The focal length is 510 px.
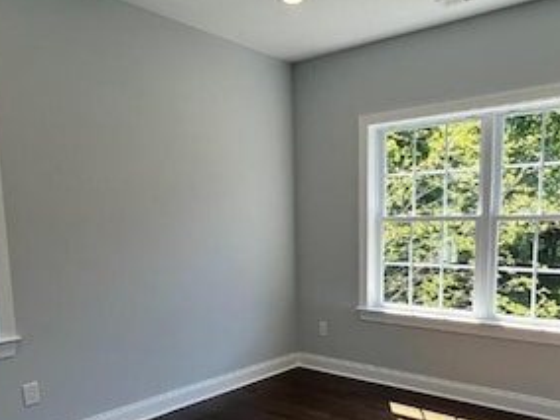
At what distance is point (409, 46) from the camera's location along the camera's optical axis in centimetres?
389

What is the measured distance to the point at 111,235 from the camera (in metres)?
3.28

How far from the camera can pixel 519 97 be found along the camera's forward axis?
3305 millimetres

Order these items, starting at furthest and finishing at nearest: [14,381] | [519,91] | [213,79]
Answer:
[213,79] > [519,91] > [14,381]

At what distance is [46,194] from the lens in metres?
3.00

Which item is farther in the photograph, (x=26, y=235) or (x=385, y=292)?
(x=385, y=292)

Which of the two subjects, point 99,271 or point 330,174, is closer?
point 99,271

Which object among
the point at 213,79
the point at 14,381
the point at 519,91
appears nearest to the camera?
the point at 14,381

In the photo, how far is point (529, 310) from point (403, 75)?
6.27 ft

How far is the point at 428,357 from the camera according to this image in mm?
3638

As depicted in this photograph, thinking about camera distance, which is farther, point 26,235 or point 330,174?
point 330,174

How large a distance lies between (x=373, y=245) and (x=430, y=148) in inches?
33.5

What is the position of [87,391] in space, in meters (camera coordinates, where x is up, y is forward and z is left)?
(-1.14, 3.09, 1.17)

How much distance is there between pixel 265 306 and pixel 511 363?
2.00 metres

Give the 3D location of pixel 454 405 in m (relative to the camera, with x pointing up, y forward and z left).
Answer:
(-1.39, 3.36, -1.25)

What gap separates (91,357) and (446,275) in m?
2.50

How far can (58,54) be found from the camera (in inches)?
123

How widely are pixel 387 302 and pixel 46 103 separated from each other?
2715 mm

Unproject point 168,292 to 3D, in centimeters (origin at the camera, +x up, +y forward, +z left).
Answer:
(-60, 357, 76)

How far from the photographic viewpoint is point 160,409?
135 inches

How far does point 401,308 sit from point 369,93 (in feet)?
5.50

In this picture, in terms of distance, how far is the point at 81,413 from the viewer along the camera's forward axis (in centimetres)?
304

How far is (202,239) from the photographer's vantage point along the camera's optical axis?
3805mm
